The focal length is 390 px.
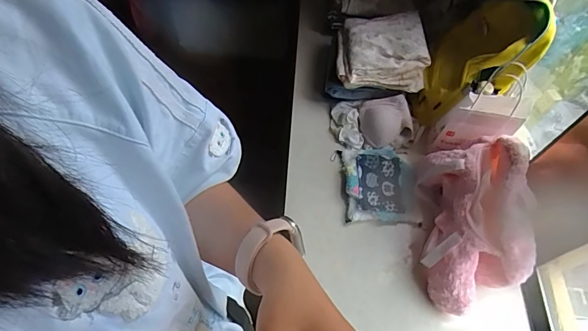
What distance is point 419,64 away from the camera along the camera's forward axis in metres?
1.082

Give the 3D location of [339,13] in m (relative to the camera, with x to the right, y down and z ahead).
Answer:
(0.154, -0.512, 1.327)

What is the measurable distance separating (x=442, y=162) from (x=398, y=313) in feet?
1.247

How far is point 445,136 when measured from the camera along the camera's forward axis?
3.521ft

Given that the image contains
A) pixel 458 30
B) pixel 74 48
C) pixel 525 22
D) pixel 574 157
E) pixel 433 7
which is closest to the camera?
pixel 74 48

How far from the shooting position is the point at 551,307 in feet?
3.085

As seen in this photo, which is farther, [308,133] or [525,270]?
[308,133]

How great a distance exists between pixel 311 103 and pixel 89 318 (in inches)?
43.90

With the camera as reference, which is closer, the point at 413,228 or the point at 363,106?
the point at 413,228

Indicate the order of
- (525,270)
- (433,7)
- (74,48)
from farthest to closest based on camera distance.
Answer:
(433,7), (525,270), (74,48)

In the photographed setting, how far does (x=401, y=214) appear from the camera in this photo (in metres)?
1.019

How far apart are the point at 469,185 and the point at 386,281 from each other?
30.2 cm

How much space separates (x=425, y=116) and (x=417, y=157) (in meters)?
0.137

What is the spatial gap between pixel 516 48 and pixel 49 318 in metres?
1.048

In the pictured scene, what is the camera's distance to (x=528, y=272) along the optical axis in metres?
0.820

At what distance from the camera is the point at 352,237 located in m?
1.011

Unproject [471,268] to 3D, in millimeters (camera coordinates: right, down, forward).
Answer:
(387, 225, 859)

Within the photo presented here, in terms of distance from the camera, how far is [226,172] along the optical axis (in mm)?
376

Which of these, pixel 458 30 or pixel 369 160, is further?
pixel 458 30

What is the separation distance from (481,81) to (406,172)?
0.298m

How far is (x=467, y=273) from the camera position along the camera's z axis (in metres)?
0.861

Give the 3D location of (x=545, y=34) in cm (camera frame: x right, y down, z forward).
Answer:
(58.0, -30.2, 90.6)

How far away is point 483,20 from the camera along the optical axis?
1.111 meters
